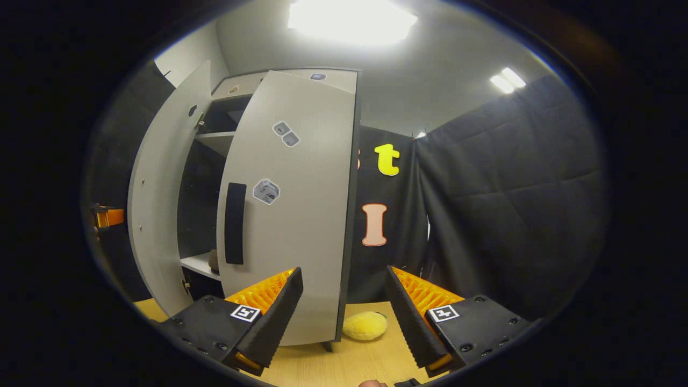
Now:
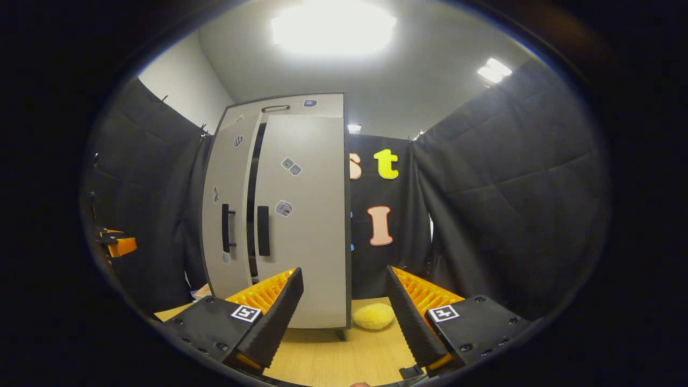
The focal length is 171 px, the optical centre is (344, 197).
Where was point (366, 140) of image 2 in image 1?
[367, 132]
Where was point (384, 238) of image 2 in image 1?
[377, 238]
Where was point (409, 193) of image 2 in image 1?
[408, 192]
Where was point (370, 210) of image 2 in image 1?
[365, 207]
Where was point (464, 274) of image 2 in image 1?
[460, 282]
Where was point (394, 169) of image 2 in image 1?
[394, 166]
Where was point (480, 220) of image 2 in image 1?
[482, 227]
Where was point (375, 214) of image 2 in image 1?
[370, 212]
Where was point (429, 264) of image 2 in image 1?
[423, 270]
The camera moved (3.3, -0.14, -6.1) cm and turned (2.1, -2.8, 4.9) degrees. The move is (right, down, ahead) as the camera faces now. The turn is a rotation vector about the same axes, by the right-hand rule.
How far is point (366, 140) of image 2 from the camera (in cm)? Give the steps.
In image 1: (367, 132)
Lens distortion: too large to triangulate
Estimated depth ≈ 122.5 cm
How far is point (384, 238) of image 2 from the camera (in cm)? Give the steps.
In image 1: (377, 238)
Lens distortion: too large to triangulate
Estimated depth ≈ 109.4 cm
